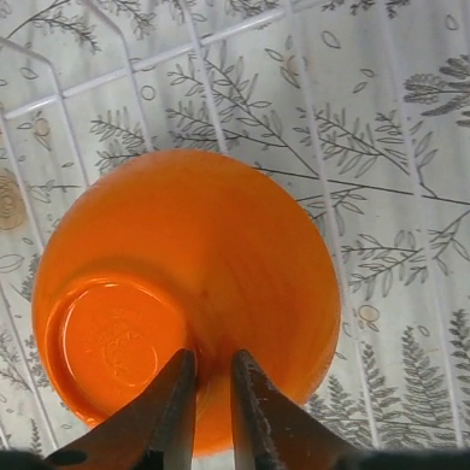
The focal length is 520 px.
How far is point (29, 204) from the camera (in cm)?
24.9
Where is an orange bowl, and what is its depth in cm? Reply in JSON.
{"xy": [187, 262], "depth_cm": 14.9}
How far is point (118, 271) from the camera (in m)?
0.148
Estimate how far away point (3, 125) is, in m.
0.241
